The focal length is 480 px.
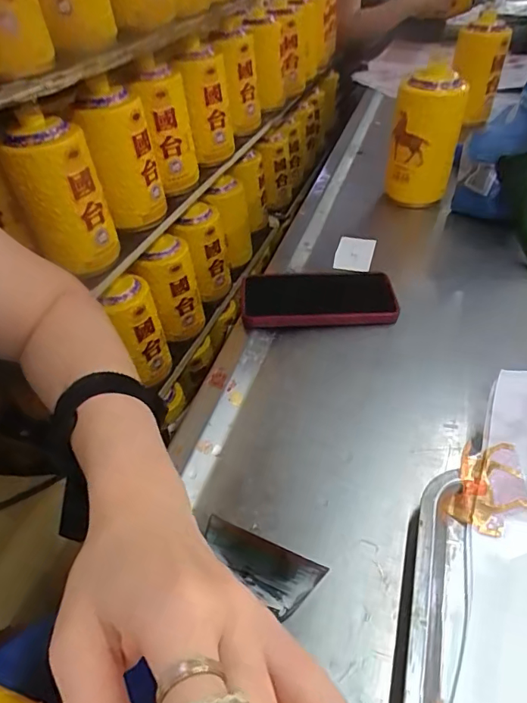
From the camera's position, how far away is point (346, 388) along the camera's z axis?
16.96 inches

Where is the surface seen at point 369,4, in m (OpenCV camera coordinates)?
(0.280, -0.913, 1.263)

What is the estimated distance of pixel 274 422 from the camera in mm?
417

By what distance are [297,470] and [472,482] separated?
0.421ft

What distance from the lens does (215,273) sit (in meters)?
0.81

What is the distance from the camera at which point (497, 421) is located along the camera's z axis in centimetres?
36.2

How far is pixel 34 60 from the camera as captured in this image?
0.45 m

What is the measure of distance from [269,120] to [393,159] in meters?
0.34

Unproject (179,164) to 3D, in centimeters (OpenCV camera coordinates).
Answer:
(-11.9, -26.6, 68.2)

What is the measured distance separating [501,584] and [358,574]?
93 mm

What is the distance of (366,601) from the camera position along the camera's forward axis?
310 mm

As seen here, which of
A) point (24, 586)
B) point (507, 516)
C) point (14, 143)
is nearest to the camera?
point (507, 516)

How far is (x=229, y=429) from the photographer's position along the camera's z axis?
0.42 metres

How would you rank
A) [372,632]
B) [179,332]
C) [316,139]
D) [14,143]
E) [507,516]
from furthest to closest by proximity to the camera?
[316,139], [179,332], [14,143], [507,516], [372,632]

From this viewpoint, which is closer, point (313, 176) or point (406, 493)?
point (406, 493)

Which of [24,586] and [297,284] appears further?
[297,284]

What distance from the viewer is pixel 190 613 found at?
159mm

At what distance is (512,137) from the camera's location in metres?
0.63

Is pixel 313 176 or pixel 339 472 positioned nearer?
pixel 339 472

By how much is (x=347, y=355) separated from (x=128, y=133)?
36.5 centimetres

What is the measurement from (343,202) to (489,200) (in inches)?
9.83

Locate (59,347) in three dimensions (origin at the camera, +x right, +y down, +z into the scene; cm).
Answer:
(-14.2, -0.3, 33.3)

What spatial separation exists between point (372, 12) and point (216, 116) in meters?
0.83
